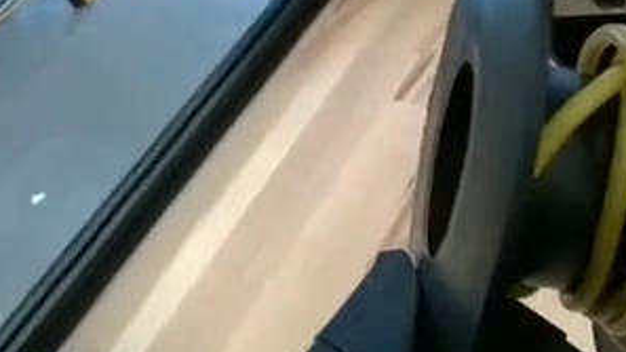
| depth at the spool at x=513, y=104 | 7 cm |
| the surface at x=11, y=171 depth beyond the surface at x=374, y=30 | 163 cm |
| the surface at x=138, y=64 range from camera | 224 cm |
